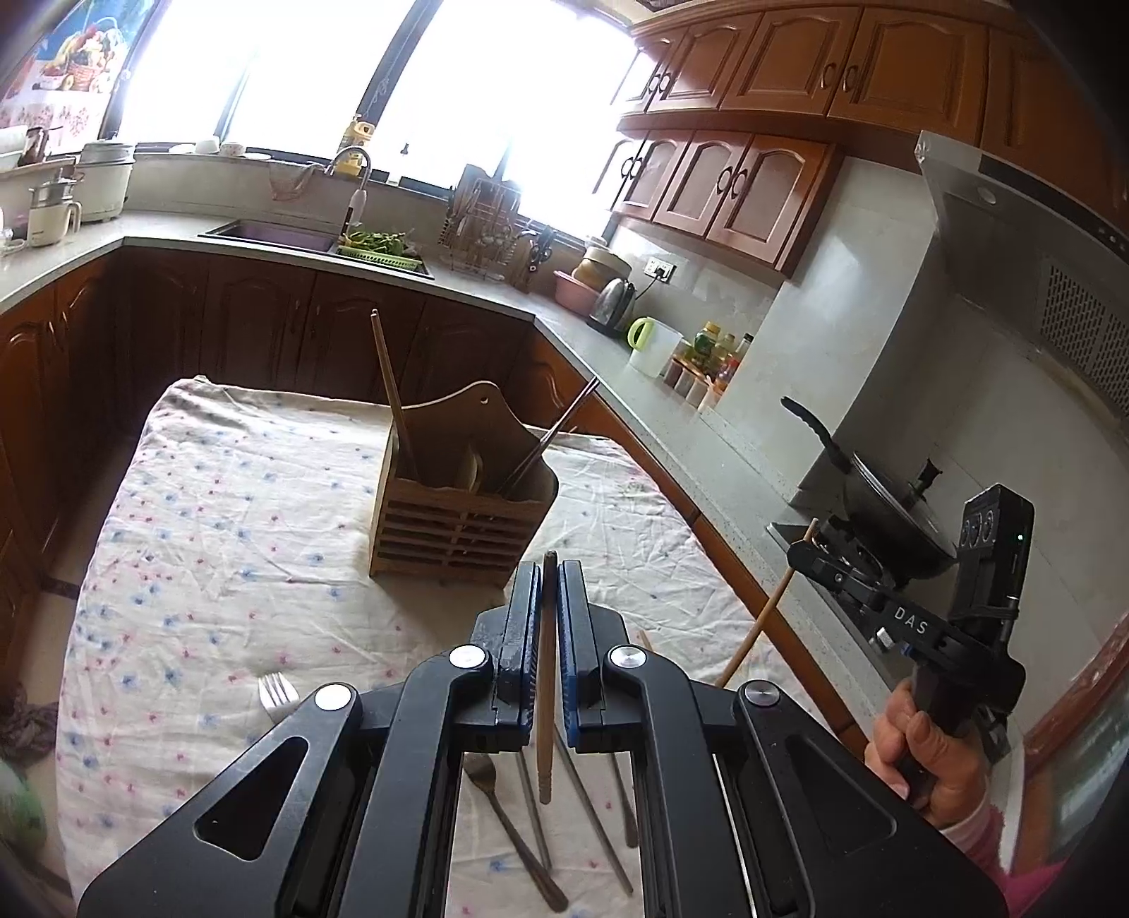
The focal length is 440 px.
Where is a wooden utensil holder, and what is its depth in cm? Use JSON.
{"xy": [459, 527], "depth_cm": 37.2}
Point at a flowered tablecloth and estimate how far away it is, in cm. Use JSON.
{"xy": [233, 536], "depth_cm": 33.1}
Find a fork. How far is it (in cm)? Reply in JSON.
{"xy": [277, 695], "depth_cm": 23.5}
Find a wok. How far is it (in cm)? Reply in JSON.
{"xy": [889, 509], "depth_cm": 56.2}
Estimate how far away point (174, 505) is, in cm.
31.5
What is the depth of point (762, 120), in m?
0.82
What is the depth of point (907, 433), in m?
0.81
